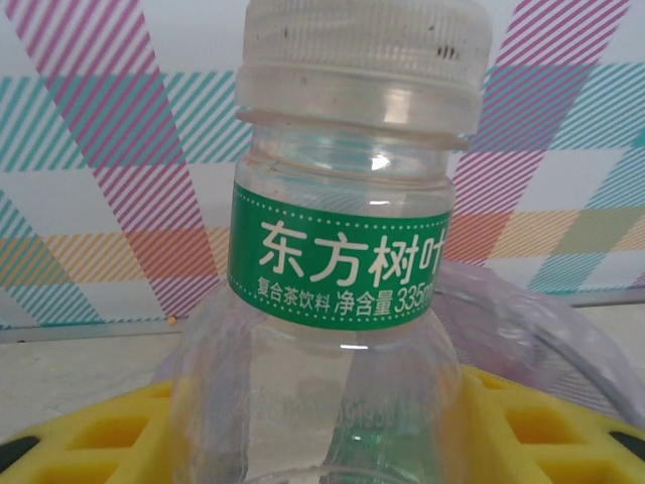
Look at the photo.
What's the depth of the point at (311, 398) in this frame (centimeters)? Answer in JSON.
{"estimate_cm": 7.1}
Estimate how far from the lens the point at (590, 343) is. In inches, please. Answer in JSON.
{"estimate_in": 8.5}
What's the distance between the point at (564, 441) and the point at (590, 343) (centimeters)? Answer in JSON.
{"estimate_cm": 18.6}
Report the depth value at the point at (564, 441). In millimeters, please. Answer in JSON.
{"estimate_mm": 65}
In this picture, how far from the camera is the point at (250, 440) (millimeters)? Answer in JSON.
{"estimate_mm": 63}
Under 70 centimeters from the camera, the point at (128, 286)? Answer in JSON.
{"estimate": true}
